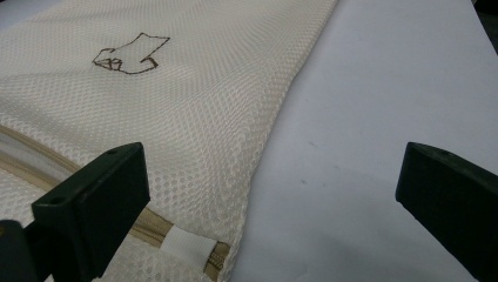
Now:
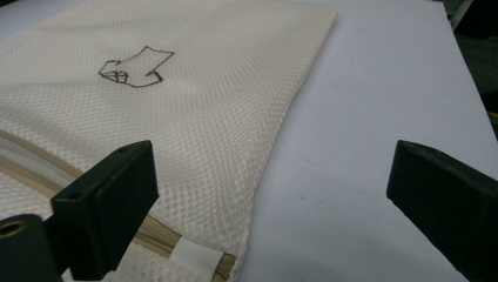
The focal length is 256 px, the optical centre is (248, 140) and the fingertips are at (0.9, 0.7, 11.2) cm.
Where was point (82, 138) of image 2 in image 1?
[74, 128]
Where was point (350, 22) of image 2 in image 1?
out of view
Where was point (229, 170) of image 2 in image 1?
[223, 154]
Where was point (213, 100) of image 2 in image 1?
[208, 83]
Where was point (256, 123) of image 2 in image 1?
[252, 104]
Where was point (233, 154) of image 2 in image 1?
[228, 137]
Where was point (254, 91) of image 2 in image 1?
[251, 70]
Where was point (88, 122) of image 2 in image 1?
[80, 111]
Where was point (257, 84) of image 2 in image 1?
[254, 63]
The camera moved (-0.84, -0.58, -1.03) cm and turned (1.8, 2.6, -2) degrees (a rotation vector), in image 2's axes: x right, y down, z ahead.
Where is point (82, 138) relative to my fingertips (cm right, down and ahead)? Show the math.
Same point in image 1: (74, 128)
Lens distortion: small
With the camera's turn undone = (74, 128) rotated by (-1.8, -2.6, 2) degrees = (57, 129)
Parallax in x = 57 − 82 = -25 px
Pixels from centre = 57 − 248 = -191 px
Depth = (focal length × move right − pixels from centre × move ahead) ÷ parallax = (256 × (-0.84) − (-191) × (-1.03)) ÷ (-25) = (-215.04 − 196.73) ÷ (-25) = -411.77 ÷ (-25) = 16.5 cm
Right of the camera = (x − centre x) × depth ÷ focal length = (82 − 248) × 16.5 ÷ 256 = -10.7 cm
Down from the camera = (y − centre y) × depth ÷ focal length = (138 − 140) × 16.5 ÷ 256 = -0.1 cm
From the fingertips = (right, down, depth) − fingertips = (-10.7, -0.1, 16.5) − (0.9, 0.7, 11.2) = (-11.6, -0.8, 5.3) cm
Between the fingers? no
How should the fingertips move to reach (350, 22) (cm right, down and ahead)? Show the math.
Same point in image 1: out of view, so can't triangulate
Depth by eye ≈ 28.6 cm
Right of the camera ≈ 11.5 cm
Down from the camera ≈ -13.3 cm
From the fingertips = (right, down, depth) − fingertips = (11.5, -13.3, 28.6) − (0.9, 0.7, 11.2) = (10.6, -14.0, 17.4) cm
Between the fingers? no
